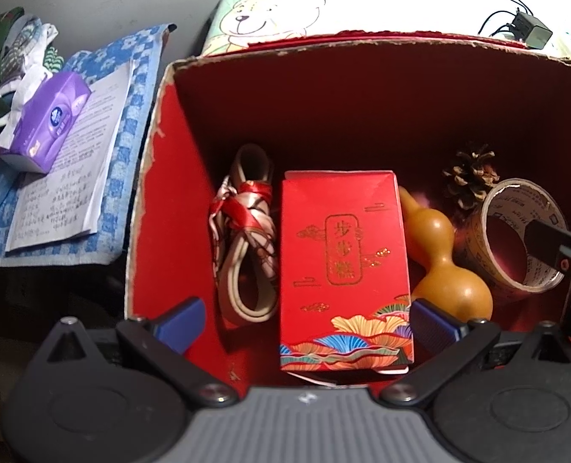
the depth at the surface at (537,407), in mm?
42
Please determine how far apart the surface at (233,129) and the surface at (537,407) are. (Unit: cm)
22.8
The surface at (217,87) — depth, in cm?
18.1
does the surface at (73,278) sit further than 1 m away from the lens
no
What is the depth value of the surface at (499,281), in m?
0.164
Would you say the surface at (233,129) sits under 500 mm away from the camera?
yes
